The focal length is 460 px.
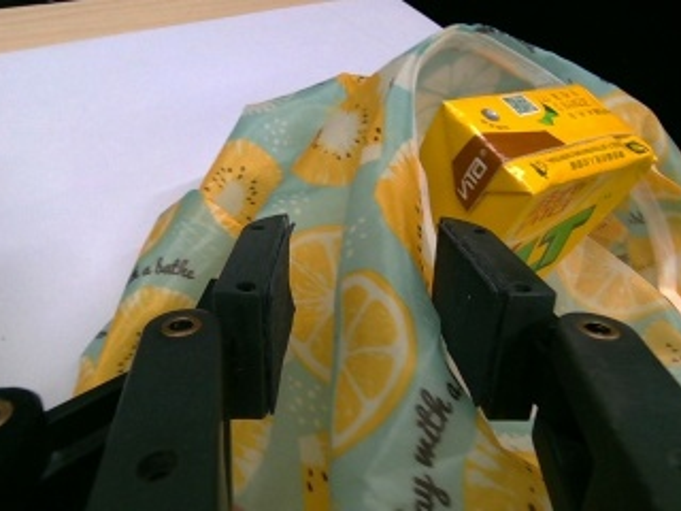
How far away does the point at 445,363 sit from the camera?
9.3cm

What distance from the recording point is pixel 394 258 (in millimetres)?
99

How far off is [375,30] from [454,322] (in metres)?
0.368

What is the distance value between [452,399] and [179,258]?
0.097 metres

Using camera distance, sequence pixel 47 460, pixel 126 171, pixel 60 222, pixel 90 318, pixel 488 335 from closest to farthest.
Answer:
pixel 47 460, pixel 488 335, pixel 90 318, pixel 60 222, pixel 126 171

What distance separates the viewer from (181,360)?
6.5 centimetres

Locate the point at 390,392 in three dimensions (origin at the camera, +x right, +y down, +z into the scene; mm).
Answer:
(9, 26, 87)

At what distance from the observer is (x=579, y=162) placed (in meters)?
0.126

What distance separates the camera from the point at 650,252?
0.652ft

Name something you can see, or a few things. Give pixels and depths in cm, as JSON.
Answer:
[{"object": "yellow drink carton", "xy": [528, 169], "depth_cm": 12.6}, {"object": "fruit-print cloth bag", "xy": [350, 352], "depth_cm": 9.4}]

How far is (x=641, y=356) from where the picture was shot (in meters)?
0.068

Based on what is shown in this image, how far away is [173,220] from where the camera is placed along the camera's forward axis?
16.1 cm

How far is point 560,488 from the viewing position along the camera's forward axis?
0.067 m

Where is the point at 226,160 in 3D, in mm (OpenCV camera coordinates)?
(-42, -35, 169)

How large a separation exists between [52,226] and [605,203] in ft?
0.748

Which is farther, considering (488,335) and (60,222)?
(60,222)

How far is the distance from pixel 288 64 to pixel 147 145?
0.131m

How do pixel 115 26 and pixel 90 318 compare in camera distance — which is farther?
pixel 115 26
